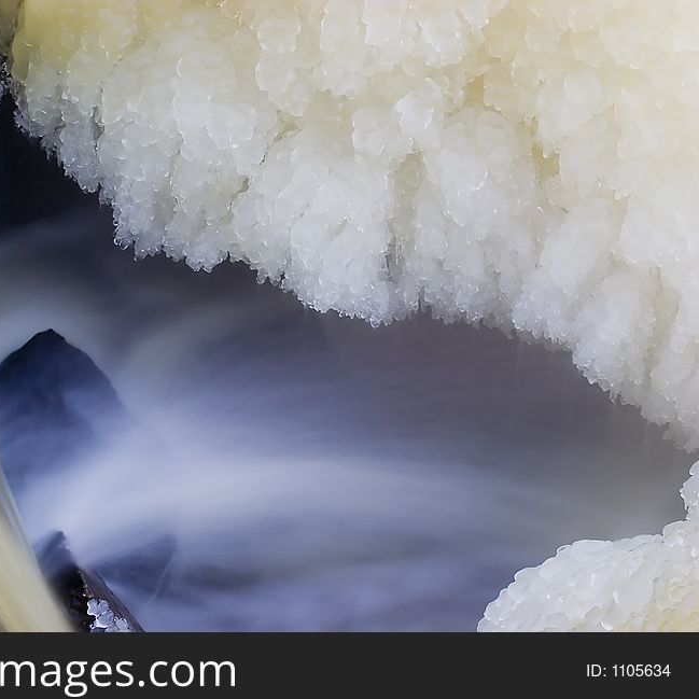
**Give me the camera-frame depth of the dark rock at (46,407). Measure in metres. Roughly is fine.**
2.0 metres

